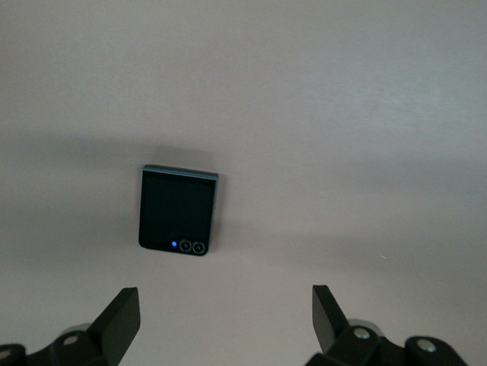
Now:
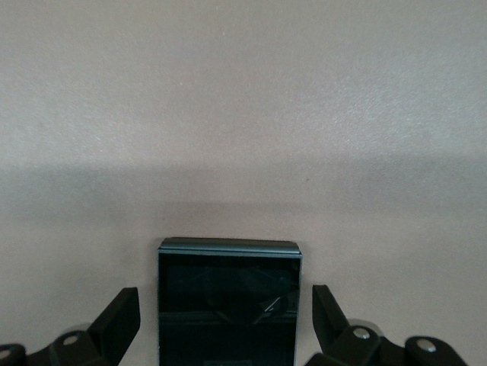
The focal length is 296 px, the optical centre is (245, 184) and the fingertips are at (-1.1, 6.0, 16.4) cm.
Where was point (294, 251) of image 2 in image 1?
[214, 176]
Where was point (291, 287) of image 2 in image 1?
[210, 196]
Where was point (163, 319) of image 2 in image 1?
[142, 209]
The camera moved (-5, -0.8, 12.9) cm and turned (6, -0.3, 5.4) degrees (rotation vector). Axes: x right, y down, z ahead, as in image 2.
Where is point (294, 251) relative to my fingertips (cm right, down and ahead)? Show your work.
In image 1: (214, 176)
Lens distortion: small
Without the rotation = (214, 176) rotated by (-6, 0.3, -5.4) degrees = (216, 210)
Parallax in x = 216 - 294 = -78 px
Pixels from centre = 216 - 245 = -29 px
Depth = (focal length · move right - pixels from centre · move ahead) / parallax = (296 · (-5) - (-29) · 12.9) / (-78) = (-1480 - (-374.1)) / (-78) = -1105.9 / (-78) = 14.2 cm
Right of the camera = (x - centre x) · depth / focal length = (294 - 245) · 14.2 / 296 = 2.4 cm
Down from the camera = (y - centre y) · depth / focal length = (251 - 184) · 14.2 / 296 = 3.2 cm
Offset = (right, down, depth) - fingertips = (2.4, 3.2, 14.2) - (-1.1, 6.0, 16.4) = (3.5, -2.8, -2.2) cm
Between the fingers? no
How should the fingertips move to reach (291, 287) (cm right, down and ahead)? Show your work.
In image 1: (210, 196)
Lens distortion: small
Without the rotation = (210, 196) rotated by (-6, 0.3, -5.4) degrees = (214, 230)
Parallax in x = 214 - 291 = -77 px
Pixels from centre = 214 - 245 = -31 px
Depth = (focal length · move right - pixels from centre · move ahead) / parallax = (296 · (-5) - (-31) · 12.9) / (-77) = (-1480 - (-399.9)) / (-77) = -1080.1 / (-77) = 14.0 cm
Right of the camera = (x - centre x) · depth / focal length = (291 - 245) · 14.0 / 296 = 2.2 cm
Down from the camera = (y - centre y) · depth / focal length = (287 - 184) · 14.0 / 296 = 4.9 cm
Offset = (right, down, depth) - fingertips = (2.2, 4.9, 14.0) - (-1.1, 6.0, 16.4) = (3.3, -1.1, -2.4) cm
Between the fingers? maybe
